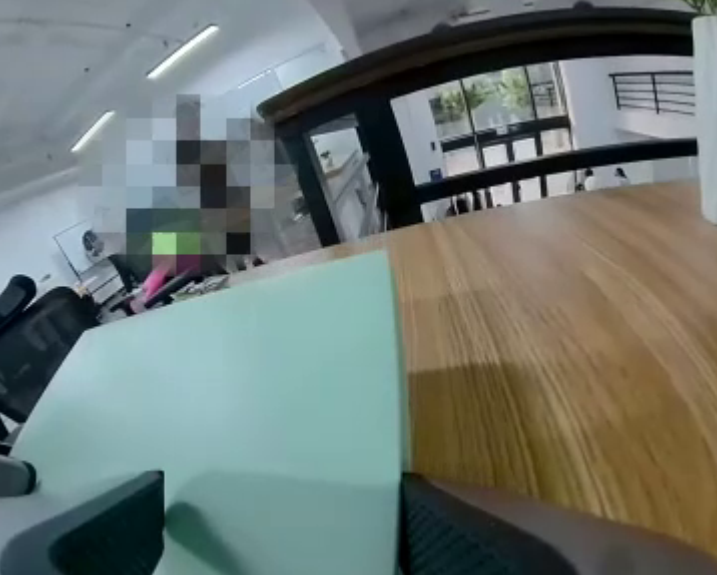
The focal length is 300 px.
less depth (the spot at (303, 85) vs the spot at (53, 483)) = the spot at (53, 483)
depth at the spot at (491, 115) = 6395 mm
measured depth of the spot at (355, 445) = 85 mm
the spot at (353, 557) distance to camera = 62 mm
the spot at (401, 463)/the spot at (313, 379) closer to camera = the spot at (401, 463)
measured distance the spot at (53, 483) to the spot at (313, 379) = 146 mm
